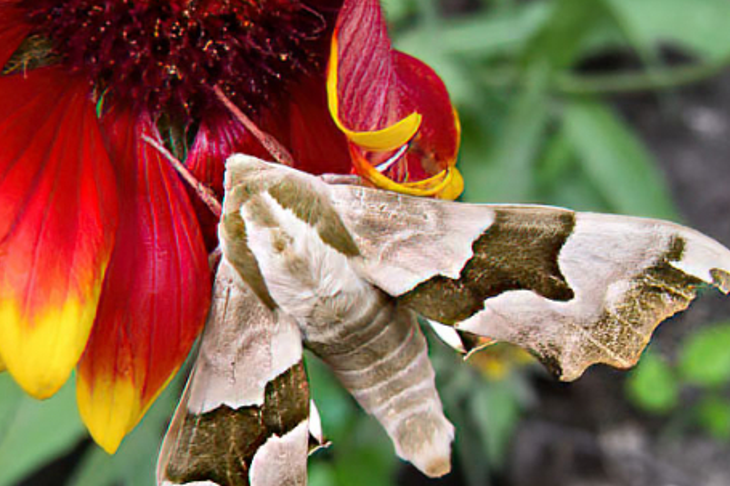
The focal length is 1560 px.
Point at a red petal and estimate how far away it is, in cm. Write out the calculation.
Pixel: (141, 289)
Endpoints: (113, 449), (151, 122)
Size in pixels = √((151 − 113)² + (449 − 122)²) = 329 px
Physical size ≈ 2.6 cm
Distance from the camera = focal length × physical size ÷ size in pixels = 1560 × 2.6 ÷ 329 = 12.3 cm
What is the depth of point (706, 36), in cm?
23.6
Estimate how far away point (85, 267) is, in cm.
11.4
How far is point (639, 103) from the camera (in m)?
0.245
